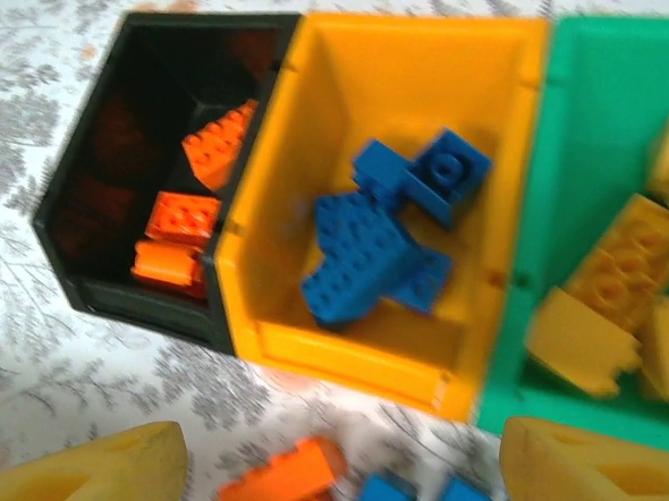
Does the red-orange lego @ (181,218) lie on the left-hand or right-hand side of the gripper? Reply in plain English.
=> The red-orange lego @ (181,218)? left.
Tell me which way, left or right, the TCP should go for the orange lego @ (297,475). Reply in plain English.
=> Left, I think.
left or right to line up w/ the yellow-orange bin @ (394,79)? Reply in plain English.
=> I'm going with right.
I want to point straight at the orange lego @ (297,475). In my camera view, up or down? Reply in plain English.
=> Camera frame says down.
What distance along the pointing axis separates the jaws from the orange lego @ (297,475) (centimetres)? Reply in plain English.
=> Something like 8.0 cm.
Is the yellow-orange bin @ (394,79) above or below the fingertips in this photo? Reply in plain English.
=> The yellow-orange bin @ (394,79) appears above the fingertips in the photo.
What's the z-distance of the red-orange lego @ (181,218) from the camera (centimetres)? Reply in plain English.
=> Estimated at 28.9 cm.
